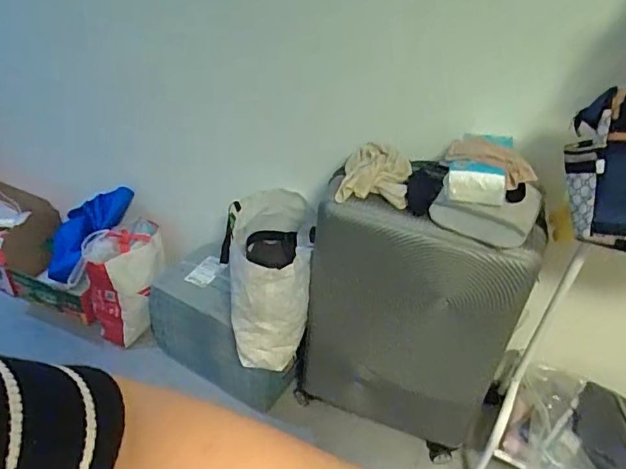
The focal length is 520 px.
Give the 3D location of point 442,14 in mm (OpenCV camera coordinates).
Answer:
(182, -309, 729)

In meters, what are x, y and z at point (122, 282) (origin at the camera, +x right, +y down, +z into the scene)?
(-0.600, 0.150, 1.630)

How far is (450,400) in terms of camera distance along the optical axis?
138.8 cm

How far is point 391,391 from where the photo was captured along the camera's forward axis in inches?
55.79

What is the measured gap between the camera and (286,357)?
1.303 m

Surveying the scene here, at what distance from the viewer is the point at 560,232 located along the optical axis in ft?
3.613

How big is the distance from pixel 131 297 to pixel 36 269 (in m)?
0.465

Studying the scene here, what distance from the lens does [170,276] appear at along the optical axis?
5.240 ft

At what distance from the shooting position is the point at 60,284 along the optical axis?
173.3cm

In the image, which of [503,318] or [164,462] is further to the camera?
[503,318]

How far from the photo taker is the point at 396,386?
1.401 metres

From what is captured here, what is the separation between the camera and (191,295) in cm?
155.8

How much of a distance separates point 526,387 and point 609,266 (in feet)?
1.373

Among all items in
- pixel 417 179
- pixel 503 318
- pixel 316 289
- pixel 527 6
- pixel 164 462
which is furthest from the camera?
pixel 316 289

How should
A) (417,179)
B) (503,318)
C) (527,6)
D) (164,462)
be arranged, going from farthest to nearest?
1. (503,318)
2. (417,179)
3. (527,6)
4. (164,462)

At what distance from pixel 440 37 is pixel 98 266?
48.77 inches

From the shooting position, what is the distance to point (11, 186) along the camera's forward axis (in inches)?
85.94

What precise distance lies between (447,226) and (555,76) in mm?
376

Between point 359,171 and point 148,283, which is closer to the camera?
point 359,171

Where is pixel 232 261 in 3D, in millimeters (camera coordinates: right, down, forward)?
(-192, 65, 1244)

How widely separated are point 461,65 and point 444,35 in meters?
0.133

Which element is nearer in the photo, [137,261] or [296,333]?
[296,333]

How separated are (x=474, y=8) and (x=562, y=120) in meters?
0.523
